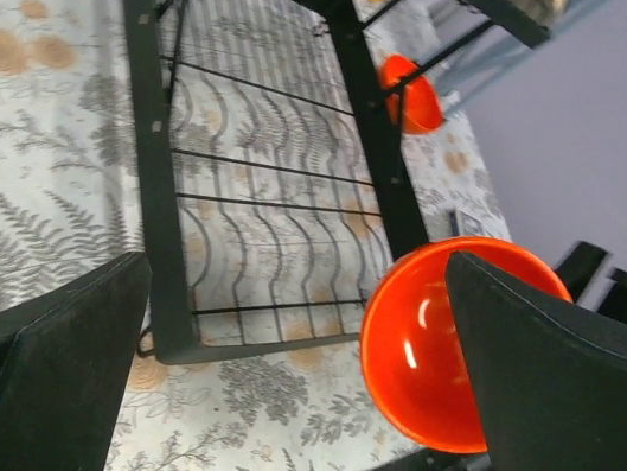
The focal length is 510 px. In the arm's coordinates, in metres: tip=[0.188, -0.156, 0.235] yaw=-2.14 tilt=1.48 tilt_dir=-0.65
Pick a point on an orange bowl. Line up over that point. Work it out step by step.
Orange bowl: at (411, 352)
Spot straight below the gripper: (43, 384)
Gap right in the picture ≈ 0.134 m
Gap up in the picture ≈ 0.010 m
Picture right, in the arm's axes = (cos(yaw), sin(yaw)) = (cos(-2.14), sin(-2.14)) = (-0.539, -0.842)
Picture up, in the arm's axes = (-sin(yaw), cos(yaw)) = (0.842, -0.539)
Move = gap right · picture right + gap up · picture up = 0.134 · (-0.539, -0.842) + 0.010 · (0.842, -0.539) = (-0.064, -0.118) m
Target = tip + move = (0.188, -0.156) + (-0.064, -0.118) = (0.124, -0.274) m
Length of the move = √((-0.064)² + (-0.118)²) = 0.134 m
Lined up before the move (within 0.02 m)? 0.134 ≥ 0.02, so no
